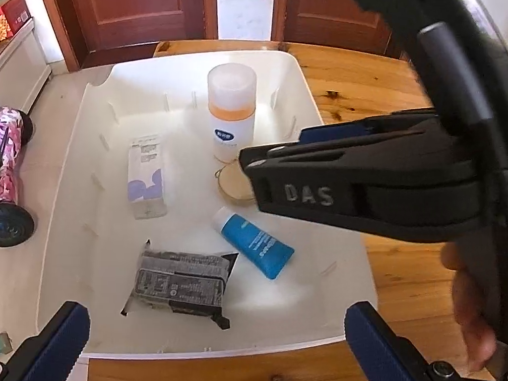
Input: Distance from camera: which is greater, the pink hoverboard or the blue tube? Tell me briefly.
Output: The pink hoverboard, I'd say.
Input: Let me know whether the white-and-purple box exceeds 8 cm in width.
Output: No.
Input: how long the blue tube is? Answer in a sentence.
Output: I make the blue tube about 8.4 cm.
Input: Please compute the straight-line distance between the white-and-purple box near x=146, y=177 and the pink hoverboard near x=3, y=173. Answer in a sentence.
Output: They're about 104.4 cm apart.
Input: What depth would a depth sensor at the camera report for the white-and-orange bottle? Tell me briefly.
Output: Roughly 26.7 cm from the viewpoint.
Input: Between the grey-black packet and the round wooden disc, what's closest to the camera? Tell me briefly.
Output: The grey-black packet, I think.
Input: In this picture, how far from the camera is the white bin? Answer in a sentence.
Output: The white bin sits about 32.4 cm away.
